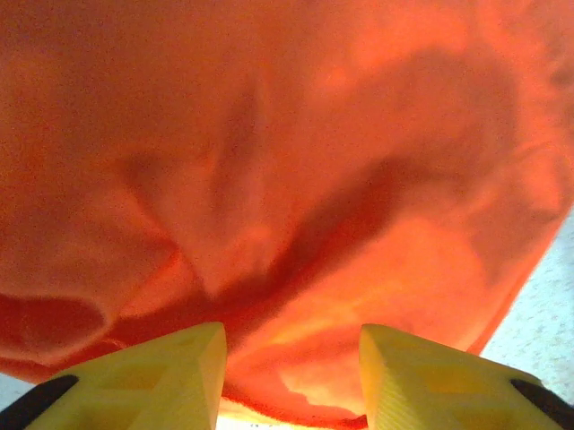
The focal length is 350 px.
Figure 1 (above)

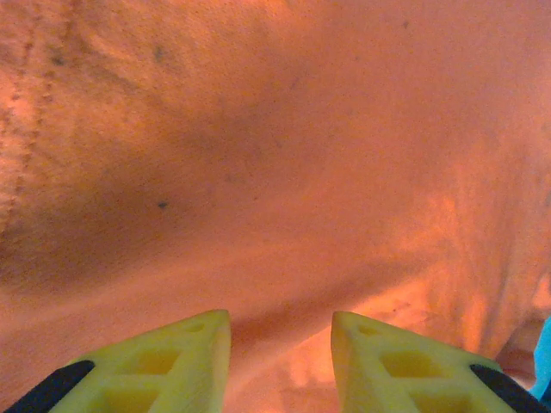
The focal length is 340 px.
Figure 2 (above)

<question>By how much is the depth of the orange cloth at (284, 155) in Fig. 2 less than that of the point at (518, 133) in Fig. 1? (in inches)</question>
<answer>3.5 inches</answer>
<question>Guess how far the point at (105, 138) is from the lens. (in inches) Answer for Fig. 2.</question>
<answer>about 4.0 inches</answer>
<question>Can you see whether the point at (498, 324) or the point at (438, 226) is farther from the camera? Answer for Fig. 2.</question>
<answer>the point at (498, 324)</answer>
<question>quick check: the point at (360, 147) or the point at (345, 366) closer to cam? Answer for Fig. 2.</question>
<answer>the point at (345, 366)</answer>
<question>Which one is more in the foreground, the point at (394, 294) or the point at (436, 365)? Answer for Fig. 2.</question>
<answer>the point at (436, 365)</answer>
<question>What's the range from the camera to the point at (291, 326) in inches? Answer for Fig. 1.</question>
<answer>about 6.6 inches</answer>
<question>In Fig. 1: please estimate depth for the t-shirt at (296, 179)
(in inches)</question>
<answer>about 7.1 inches</answer>
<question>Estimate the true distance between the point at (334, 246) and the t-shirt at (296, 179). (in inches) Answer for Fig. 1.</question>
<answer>about 1.5 inches</answer>
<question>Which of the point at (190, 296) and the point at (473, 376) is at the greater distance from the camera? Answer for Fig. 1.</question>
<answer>the point at (190, 296)</answer>
